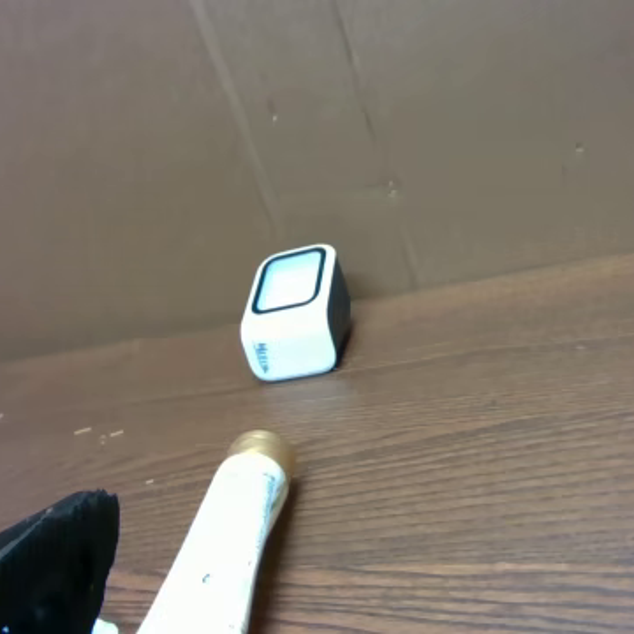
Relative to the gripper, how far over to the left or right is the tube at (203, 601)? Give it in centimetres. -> Left by 9.5 cm
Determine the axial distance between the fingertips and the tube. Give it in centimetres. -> 13.0 cm
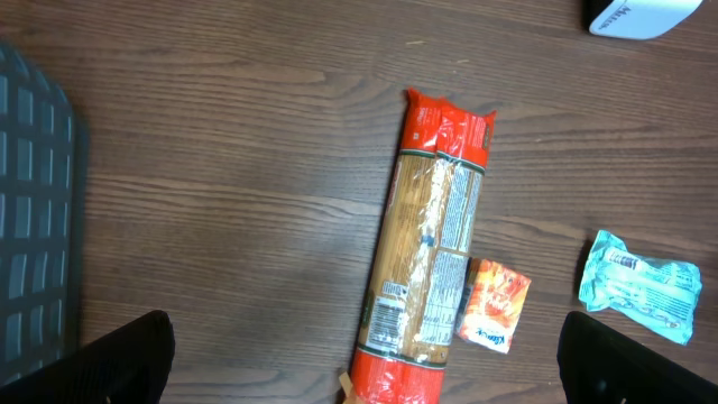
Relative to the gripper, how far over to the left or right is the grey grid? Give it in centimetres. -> Left by 22.0 cm
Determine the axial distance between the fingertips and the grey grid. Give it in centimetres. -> 17.5 cm
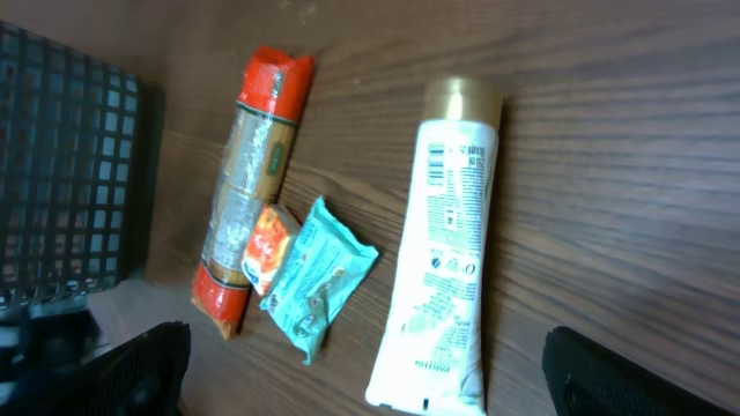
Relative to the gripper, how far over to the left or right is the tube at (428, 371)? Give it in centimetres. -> Right by 3.7 cm
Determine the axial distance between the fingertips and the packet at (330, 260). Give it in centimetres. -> 18.6 cm
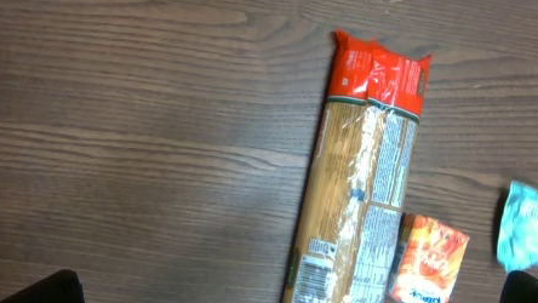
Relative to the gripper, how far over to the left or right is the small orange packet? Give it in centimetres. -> Right by 12.5 cm
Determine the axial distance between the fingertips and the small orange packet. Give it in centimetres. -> 19.5 cm
